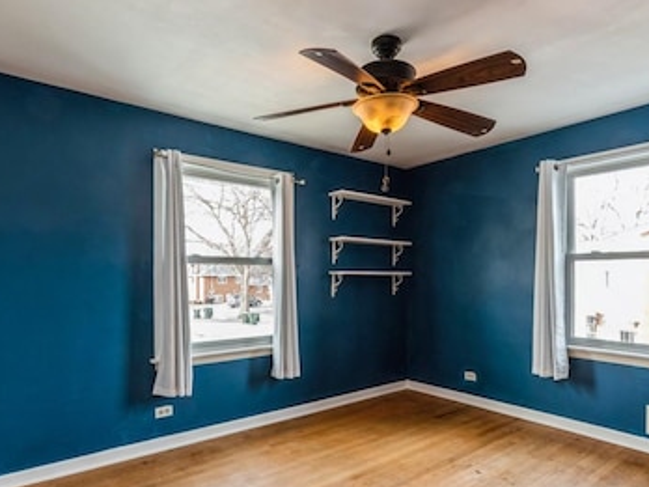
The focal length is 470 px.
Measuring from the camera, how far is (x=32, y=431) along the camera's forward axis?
2884mm

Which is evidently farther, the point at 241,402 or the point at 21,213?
the point at 241,402

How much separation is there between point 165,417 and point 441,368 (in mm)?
2718

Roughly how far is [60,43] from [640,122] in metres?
3.74

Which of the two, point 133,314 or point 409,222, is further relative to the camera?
point 409,222

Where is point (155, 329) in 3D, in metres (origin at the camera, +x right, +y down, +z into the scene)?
(-1.18, 0.62, 3.31)

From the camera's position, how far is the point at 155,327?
130 inches

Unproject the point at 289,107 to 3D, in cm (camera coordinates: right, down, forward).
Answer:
(-24, -95, 344)

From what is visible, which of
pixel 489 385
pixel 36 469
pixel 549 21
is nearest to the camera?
pixel 549 21

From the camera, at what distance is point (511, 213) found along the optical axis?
165 inches

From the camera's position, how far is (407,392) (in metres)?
4.89

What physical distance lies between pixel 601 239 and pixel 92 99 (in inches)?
152

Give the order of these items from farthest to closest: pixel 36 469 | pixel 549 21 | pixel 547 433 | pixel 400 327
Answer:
pixel 400 327 > pixel 547 433 > pixel 36 469 > pixel 549 21

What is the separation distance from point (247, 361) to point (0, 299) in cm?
176

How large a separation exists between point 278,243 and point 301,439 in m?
1.58

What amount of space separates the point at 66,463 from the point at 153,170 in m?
2.03

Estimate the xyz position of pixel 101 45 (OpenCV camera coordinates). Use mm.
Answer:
(-1169, -1028, 2594)

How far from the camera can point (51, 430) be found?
2.95 metres

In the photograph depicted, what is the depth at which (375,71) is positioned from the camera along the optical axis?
2271 millimetres

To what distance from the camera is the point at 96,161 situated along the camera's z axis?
10.6 feet

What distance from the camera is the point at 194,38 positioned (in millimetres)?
2513

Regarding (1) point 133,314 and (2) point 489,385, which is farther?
(2) point 489,385

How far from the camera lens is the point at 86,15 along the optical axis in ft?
7.60
